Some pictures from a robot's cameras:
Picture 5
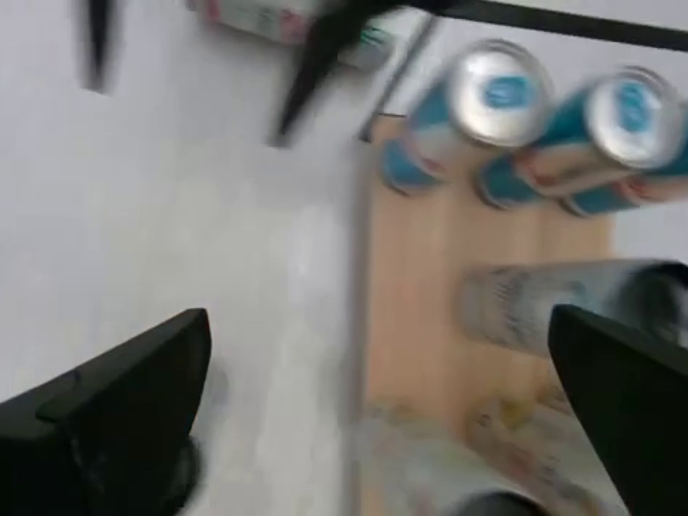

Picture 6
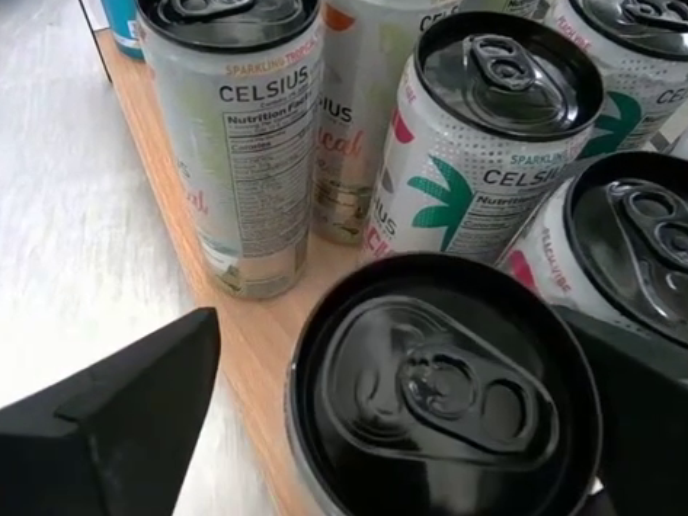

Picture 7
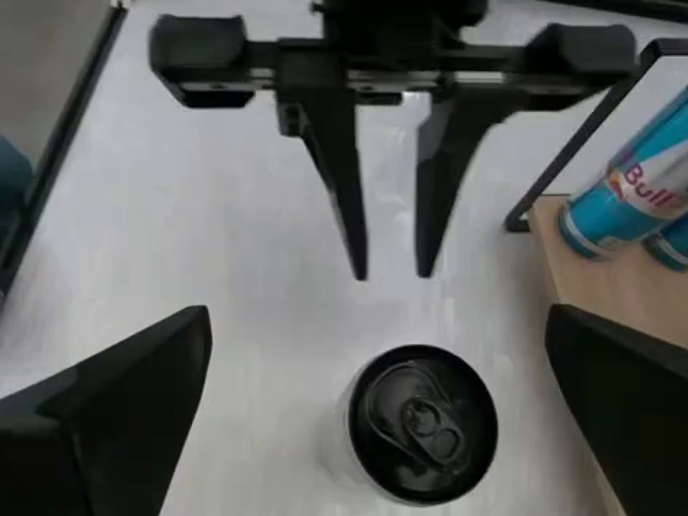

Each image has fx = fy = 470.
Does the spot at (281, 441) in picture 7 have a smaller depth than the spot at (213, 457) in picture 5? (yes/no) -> Yes
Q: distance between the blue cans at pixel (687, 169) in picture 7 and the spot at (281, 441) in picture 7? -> 27.6 centimetres
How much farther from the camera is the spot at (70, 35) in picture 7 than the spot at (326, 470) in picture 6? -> 131.8 centimetres
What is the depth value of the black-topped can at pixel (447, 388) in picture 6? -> 8.6 centimetres
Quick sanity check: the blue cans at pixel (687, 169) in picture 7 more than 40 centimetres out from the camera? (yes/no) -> No
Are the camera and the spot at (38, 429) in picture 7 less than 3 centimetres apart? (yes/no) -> No
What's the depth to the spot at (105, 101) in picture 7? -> 40.0 centimetres
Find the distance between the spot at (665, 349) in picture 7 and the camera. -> 8.2 centimetres
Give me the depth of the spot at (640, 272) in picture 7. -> 33.4 centimetres
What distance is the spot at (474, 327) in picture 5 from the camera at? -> 34.0 centimetres
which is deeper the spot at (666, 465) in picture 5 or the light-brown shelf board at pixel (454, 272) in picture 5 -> The light-brown shelf board at pixel (454, 272) in picture 5
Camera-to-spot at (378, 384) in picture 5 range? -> 33.8 centimetres
